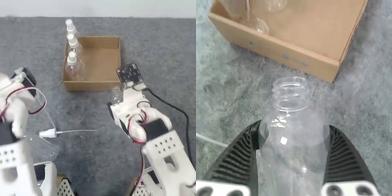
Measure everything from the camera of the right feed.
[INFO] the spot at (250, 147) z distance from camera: 10 centimeters
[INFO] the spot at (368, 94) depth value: 24 centimeters
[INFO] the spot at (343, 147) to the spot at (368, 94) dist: 16 centimeters
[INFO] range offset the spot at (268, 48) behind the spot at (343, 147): 12 centimeters
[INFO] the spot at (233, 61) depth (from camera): 26 centimeters
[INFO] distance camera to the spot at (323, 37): 26 centimeters
